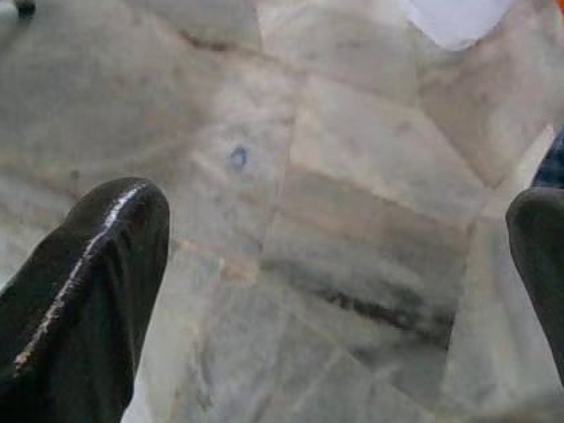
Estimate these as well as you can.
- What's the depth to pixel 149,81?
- 0.829 m
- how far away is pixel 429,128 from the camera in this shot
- 0.791 m
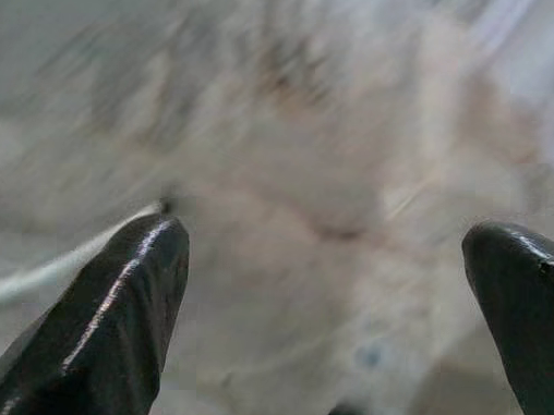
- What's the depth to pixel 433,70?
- 0.827 m
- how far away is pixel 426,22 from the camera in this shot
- 0.865 m
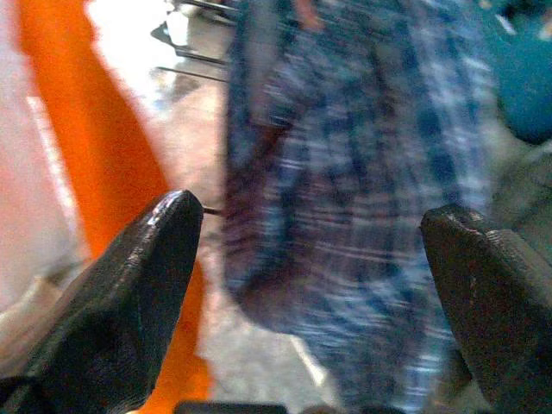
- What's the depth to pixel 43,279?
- 0.803 m
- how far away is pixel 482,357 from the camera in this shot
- 0.075 m
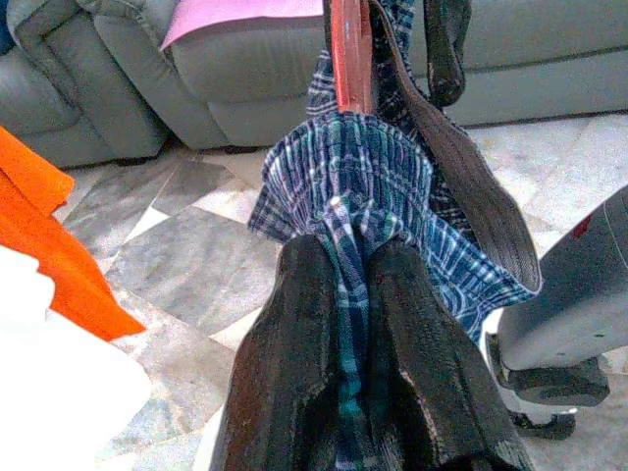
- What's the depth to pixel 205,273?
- 1.026 m
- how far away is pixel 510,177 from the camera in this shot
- 1.013 m
